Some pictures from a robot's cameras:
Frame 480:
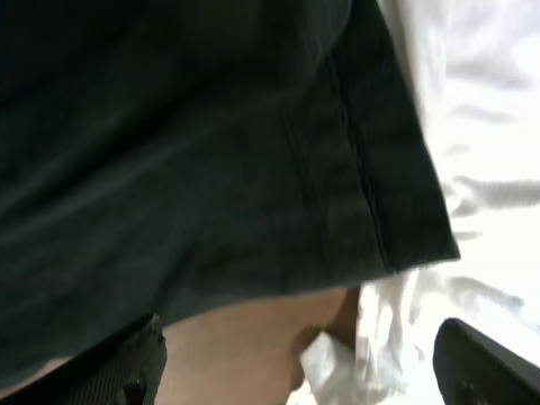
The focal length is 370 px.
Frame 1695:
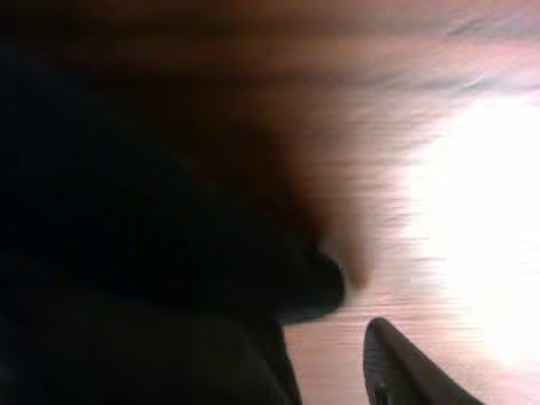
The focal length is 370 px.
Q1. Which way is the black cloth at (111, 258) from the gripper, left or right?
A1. Hmm, left.

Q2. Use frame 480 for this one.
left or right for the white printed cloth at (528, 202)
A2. That's right.

